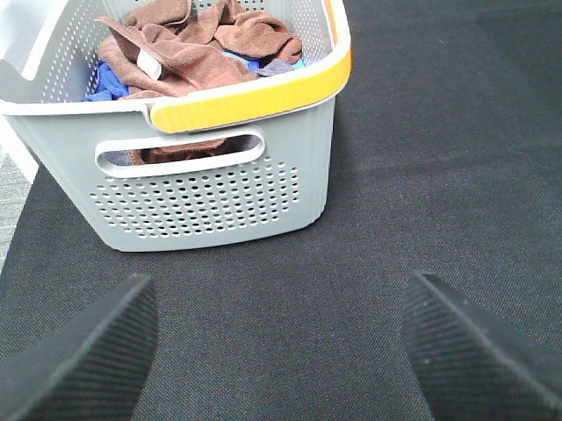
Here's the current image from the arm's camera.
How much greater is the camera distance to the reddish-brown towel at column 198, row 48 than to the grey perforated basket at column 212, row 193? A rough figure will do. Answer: 8 cm behind.
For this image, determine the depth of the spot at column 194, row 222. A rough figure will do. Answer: Maybe 39 cm.
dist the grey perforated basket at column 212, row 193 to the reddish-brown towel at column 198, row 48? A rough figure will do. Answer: Estimated: 17 cm.
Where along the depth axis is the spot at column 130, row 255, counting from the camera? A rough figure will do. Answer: About 43 cm.
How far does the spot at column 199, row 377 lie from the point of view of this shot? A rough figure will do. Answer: 35 cm, roughly.
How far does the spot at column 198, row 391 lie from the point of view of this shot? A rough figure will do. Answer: Roughly 34 cm from the viewpoint.
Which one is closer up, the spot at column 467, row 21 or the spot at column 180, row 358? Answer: The spot at column 180, row 358 is the nearer one.
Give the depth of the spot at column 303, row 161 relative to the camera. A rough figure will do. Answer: Approximately 36 cm.
